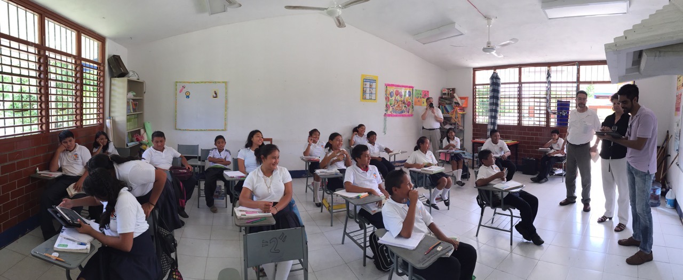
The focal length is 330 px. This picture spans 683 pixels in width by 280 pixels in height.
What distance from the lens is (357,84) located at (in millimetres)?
7715

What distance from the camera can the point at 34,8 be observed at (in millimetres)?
3762

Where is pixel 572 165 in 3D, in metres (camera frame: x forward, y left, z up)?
(4.98, -3.45, -0.38)

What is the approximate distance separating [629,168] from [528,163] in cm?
461

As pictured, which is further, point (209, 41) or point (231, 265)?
point (209, 41)

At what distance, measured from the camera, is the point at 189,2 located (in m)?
5.03

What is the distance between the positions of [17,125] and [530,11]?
6.93m

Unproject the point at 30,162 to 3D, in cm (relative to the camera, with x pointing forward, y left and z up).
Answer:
(378, 352, -26)

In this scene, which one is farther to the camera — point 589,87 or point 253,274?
point 589,87

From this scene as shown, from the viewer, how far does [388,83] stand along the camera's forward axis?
8188mm

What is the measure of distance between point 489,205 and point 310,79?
15.0 feet

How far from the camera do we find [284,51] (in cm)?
696

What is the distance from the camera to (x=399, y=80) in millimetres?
8406

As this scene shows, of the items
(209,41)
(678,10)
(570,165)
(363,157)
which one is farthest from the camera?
(209,41)

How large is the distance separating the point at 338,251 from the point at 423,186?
1845 mm

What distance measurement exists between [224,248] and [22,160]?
7.96 feet

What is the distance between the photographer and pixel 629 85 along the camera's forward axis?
3219mm

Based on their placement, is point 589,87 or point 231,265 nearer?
point 231,265

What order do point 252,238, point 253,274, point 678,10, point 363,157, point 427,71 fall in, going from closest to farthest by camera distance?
point 678,10 < point 252,238 < point 253,274 < point 363,157 < point 427,71

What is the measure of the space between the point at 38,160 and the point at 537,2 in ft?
22.5

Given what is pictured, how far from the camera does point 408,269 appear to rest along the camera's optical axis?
2164 mm

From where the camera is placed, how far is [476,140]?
8352 millimetres

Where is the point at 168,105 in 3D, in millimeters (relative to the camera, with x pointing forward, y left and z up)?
(6500, 3362, 670)
